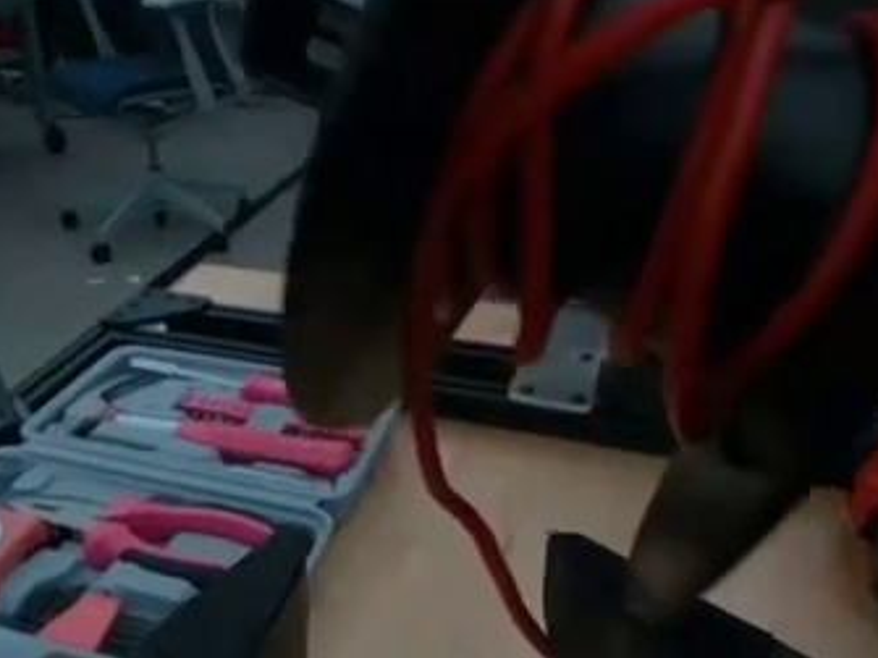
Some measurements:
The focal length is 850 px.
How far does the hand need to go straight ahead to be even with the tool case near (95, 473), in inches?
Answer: Around 12.9in forward.
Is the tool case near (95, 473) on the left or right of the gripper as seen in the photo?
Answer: Left, I think.
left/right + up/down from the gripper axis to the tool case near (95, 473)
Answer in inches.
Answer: The gripper should go 6.0in left and 4.9in down.
